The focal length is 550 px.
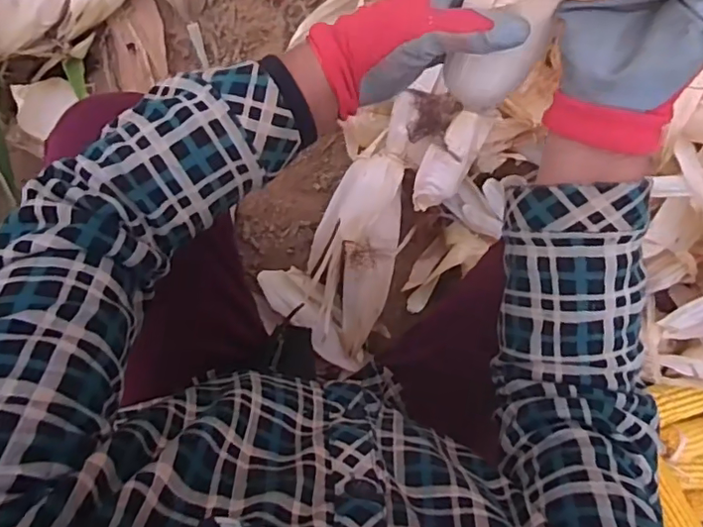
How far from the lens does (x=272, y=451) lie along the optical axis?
0.33 metres

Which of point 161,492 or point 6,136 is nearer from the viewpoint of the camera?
point 161,492

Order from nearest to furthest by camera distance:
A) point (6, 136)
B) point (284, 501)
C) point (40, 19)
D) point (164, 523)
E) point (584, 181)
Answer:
point (164, 523), point (284, 501), point (584, 181), point (40, 19), point (6, 136)

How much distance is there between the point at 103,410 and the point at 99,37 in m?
0.69

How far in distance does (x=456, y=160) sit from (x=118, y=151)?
1.528ft

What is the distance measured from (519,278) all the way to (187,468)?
248 millimetres

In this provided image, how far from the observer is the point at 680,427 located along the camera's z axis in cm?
79.7

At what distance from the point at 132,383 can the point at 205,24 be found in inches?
21.78

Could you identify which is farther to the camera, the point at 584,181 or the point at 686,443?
the point at 686,443

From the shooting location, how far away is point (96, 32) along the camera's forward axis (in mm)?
787

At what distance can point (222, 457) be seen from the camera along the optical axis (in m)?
0.30

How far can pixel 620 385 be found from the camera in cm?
38.0

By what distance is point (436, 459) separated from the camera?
355 millimetres

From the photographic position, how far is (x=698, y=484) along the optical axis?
2.712 feet

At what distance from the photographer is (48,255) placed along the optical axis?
30.6cm

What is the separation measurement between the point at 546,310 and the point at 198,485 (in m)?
0.24

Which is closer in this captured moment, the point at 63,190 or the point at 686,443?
the point at 63,190

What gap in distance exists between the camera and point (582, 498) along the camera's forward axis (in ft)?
1.05

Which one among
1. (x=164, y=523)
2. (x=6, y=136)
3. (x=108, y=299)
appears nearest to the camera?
(x=164, y=523)

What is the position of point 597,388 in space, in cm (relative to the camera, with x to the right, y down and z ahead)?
(16.8, 8.6, 37.7)

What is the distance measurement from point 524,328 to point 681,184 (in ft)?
1.24

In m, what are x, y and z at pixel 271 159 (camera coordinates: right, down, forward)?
(-0.054, -0.070, 0.374)

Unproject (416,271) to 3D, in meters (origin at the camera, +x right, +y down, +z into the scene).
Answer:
(0.100, 0.013, 0.839)
